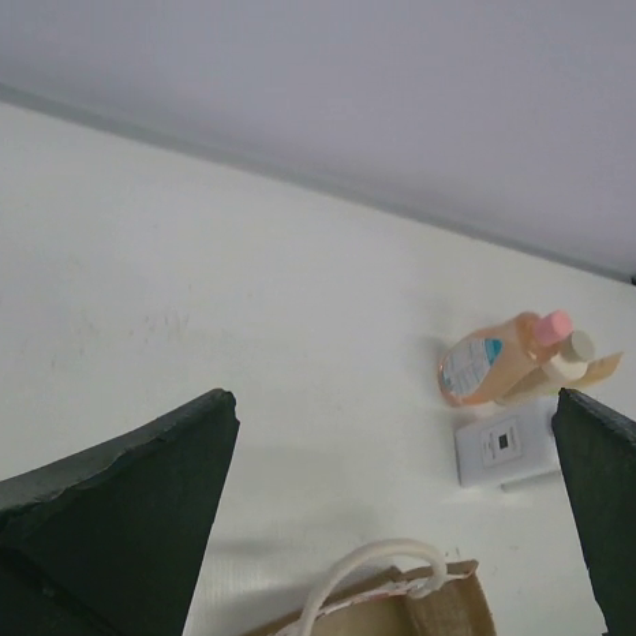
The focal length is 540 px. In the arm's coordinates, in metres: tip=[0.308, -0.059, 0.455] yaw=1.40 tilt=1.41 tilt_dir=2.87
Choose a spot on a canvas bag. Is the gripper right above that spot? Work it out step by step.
Canvas bag: at (427, 610)
Spot straight below the gripper: (162, 553)
Offset right in the image ≈ 0.244 m
Offset up in the image ≈ -0.042 m
Image right, in the arm's axes = (cos(yaw), sin(yaw)) = (cos(1.40), sin(1.40)) = (0.170, 0.985)
Image up, in the arm's axes = (-sin(yaw), cos(yaw)) = (-0.985, 0.170)
Move = offset right · image right + offset up · image up = 0.244 · (0.170, 0.985) + (-0.042) · (-0.985, 0.170) = (0.083, 0.233) m
New position = tip + move = (0.308, -0.059) + (0.083, 0.233) = (0.391, 0.174) m
Length of the move = √(0.083² + 0.233²) = 0.247 m
Lined up (within 0.02 m)? 0.247 ≥ 0.02, so no
